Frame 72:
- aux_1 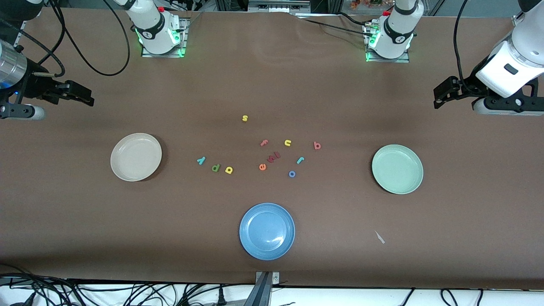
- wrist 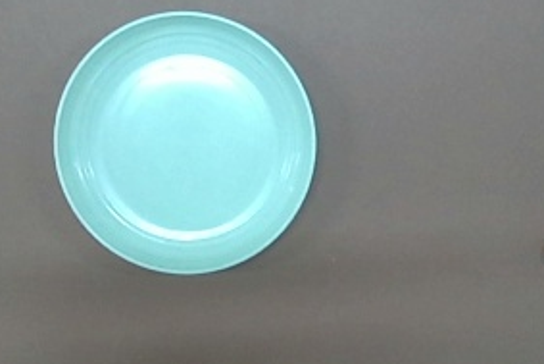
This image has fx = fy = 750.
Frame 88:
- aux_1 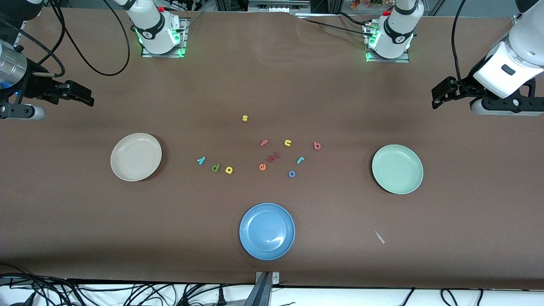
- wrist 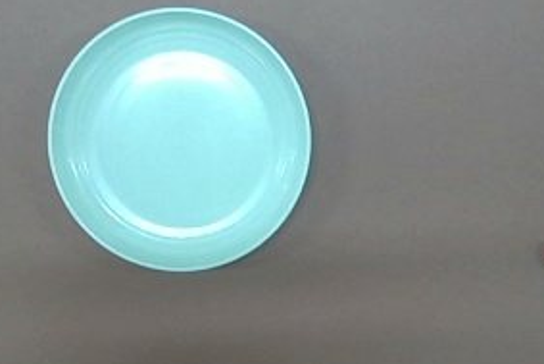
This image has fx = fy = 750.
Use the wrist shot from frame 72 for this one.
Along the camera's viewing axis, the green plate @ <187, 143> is 23.0 inches out.
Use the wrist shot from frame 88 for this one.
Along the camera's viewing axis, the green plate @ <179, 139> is 22.9 inches out.
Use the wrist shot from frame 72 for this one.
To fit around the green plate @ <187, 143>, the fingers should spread 7.8 inches.
